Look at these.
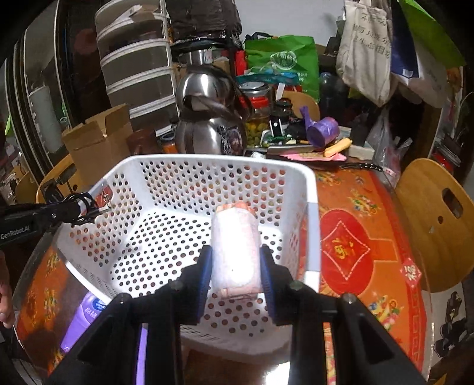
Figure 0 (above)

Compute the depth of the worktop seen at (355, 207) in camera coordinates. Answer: That's 310 millimeters.
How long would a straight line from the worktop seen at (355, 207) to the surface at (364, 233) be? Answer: About 66 millimeters, straight-line.
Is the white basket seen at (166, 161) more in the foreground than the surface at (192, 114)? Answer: Yes
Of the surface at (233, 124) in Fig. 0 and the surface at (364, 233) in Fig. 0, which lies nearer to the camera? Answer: The surface at (364, 233) in Fig. 0.
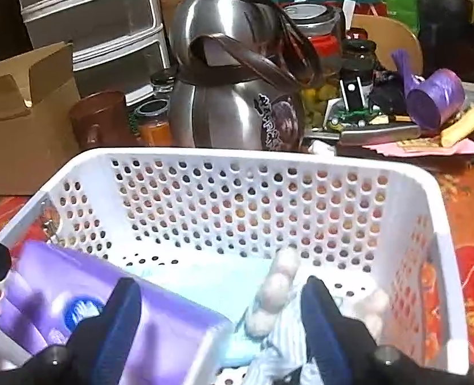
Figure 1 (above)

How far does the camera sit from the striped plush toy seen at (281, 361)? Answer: I'd estimate 208 millimeters.
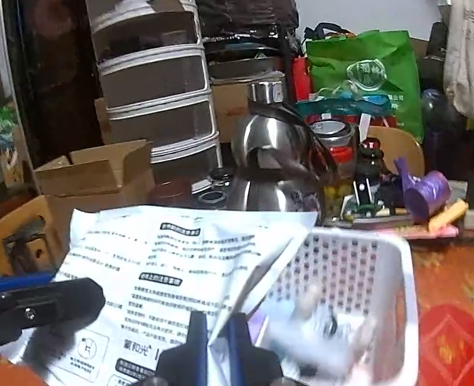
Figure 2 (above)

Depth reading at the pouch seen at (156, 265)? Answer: I'd say 146 millimeters.
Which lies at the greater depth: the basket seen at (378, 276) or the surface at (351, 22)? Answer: My answer is the surface at (351, 22).
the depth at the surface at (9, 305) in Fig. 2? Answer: 103 millimeters from the camera.
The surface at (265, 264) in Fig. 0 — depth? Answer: It's 97 millimeters away.
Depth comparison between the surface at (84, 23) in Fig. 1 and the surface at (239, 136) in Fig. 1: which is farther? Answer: The surface at (84, 23) in Fig. 1.
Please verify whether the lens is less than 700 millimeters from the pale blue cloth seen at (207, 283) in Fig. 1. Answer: Yes
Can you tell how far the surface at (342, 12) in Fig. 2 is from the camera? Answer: 1164 millimeters or so.
